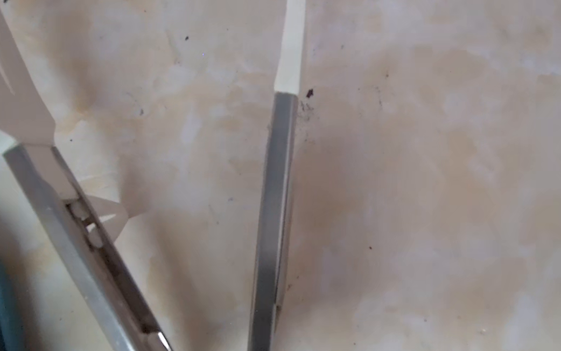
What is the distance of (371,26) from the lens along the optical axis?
166mm

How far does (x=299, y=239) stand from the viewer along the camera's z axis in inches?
5.91

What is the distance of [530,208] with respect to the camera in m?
0.148

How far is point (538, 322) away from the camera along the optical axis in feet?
0.458

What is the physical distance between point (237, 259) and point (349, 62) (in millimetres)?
93

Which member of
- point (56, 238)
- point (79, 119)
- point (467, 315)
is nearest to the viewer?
point (56, 238)

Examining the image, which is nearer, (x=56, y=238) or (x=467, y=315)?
(x=56, y=238)

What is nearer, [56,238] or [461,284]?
[56,238]

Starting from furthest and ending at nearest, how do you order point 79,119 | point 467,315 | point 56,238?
point 79,119 > point 467,315 > point 56,238

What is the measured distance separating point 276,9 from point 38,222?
0.437ft

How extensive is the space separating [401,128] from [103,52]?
0.134m

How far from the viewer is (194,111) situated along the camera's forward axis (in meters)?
0.162

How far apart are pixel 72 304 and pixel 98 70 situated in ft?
0.307

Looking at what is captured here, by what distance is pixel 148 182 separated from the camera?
157mm

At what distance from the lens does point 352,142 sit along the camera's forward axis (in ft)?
0.514

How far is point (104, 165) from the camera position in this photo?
15.9 centimetres

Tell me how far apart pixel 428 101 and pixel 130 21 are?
0.444ft

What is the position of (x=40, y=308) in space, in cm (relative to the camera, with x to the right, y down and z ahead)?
(-9.8, 5.2, 15.0)

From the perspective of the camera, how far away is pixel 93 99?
0.541 ft

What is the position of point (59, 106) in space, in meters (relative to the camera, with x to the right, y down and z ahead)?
(-0.094, -0.027, 0.165)

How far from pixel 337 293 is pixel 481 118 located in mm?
94

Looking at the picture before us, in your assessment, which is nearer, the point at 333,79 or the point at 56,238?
the point at 56,238

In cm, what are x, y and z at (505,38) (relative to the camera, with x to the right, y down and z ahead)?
(10.1, -5.7, 16.2)
